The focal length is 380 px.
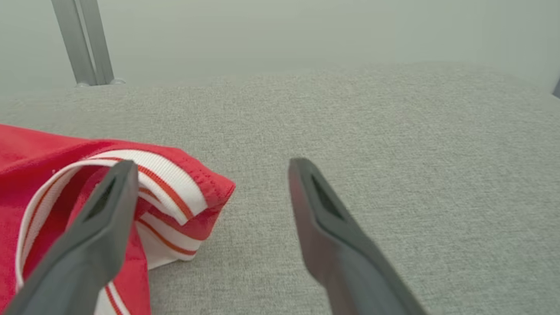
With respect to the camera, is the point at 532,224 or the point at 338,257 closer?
the point at 338,257

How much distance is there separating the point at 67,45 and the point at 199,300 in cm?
63.1

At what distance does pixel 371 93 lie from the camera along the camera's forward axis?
39.7 cm

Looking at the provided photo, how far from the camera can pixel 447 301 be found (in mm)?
215

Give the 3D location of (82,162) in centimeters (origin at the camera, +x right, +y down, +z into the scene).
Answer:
(-8.9, 0.3, 15.9)

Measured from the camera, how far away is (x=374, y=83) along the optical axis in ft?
1.375

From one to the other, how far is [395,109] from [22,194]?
0.312 meters

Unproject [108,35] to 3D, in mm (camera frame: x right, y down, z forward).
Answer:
(-313, -225, 643)

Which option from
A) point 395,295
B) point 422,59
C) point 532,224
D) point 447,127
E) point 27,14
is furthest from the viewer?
point 422,59

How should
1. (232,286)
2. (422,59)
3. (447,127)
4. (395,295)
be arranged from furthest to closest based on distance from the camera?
(422,59)
(447,127)
(232,286)
(395,295)

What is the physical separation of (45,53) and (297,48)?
48.2 cm

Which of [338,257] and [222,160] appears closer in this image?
[338,257]

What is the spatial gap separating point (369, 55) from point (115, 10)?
0.489m

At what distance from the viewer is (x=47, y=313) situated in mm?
59

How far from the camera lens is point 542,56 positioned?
868 millimetres

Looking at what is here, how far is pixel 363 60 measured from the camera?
78.4cm

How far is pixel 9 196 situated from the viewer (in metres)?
0.164

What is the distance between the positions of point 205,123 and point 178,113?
35 millimetres

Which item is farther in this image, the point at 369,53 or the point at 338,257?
the point at 369,53

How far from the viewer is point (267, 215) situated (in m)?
0.246

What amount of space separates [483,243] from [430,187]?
0.048m

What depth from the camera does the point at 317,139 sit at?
0.318 metres

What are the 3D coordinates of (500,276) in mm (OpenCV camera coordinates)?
(116, 63, 231)
